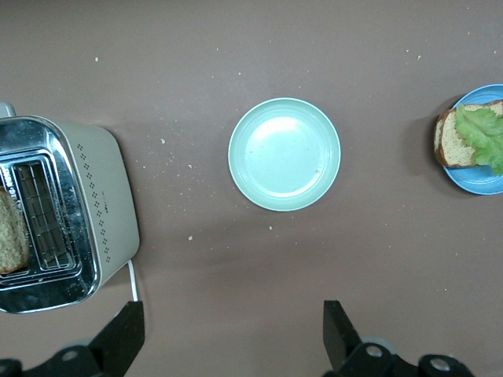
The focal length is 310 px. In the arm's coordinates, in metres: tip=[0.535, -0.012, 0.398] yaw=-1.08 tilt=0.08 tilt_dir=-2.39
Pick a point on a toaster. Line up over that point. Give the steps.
Toaster: at (64, 174)
Where the gripper would land: (243, 192)
Offset right in the image ~ -0.218 m
Offset up in the image ~ 0.054 m
Image right, in the arm's axes = (cos(yaw), sin(yaw)) = (cos(-1.08), sin(-1.08)) = (0.471, -0.882)
Image up, in the arm's axes = (-sin(yaw), cos(yaw)) = (0.882, 0.471)
Move = offset right * image right + offset up * image up = -0.218 * (0.471, -0.882) + 0.054 * (0.882, 0.471) = (-0.055, 0.218) m
New position = tip + move = (0.535, -0.012) + (-0.055, 0.218) = (0.480, 0.206) m
Length of the move = sqrt((-0.055)**2 + 0.218**2) = 0.225 m
Lined up before moving (within 0.02 m)? 0.225 >= 0.02, so no
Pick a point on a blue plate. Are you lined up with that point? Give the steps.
Blue plate: at (284, 145)
Where the gripper would land: (243, 192)
Offset right in the image ~ 0.075 m
Offset up in the image ~ 0.080 m
Image right, in the arm's axes = (cos(yaw), sin(yaw)) = (cos(-1.08), sin(-1.08)) = (0.471, -0.882)
Image up, in the arm's axes = (-sin(yaw), cos(yaw)) = (0.882, 0.471)
Move = offset right * image right + offset up * image up = 0.075 * (0.471, -0.882) + 0.080 * (0.882, 0.471) = (0.106, -0.028) m
New position = tip + move = (0.535, -0.012) + (0.106, -0.028) = (0.641, -0.040) m
Length of the move = sqrt(0.106**2 + (-0.028)**2) = 0.110 m
Lined up (within 0.02 m)? 0.110 >= 0.02, so no
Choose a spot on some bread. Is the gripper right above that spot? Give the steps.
Bread: at (14, 243)
Where the gripper would land: (243, 192)
Offset right in the image ~ -0.292 m
Offset up in the image ~ -0.032 m
Image right, in the arm's axes = (cos(yaw), sin(yaw)) = (cos(-1.08), sin(-1.08)) = (0.471, -0.882)
Image up, in the arm's axes = (-sin(yaw), cos(yaw)) = (0.882, 0.471)
Move = offset right * image right + offset up * image up = -0.292 * (0.471, -0.882) + (-0.032) * (0.882, 0.471) = (-0.166, 0.242) m
New position = tip + move = (0.535, -0.012) + (-0.166, 0.242) = (0.369, 0.230) m
Length of the move = sqrt((-0.166)**2 + 0.242**2) = 0.293 m
Lined up (within 0.02 m)? 0.293 >= 0.02, so no
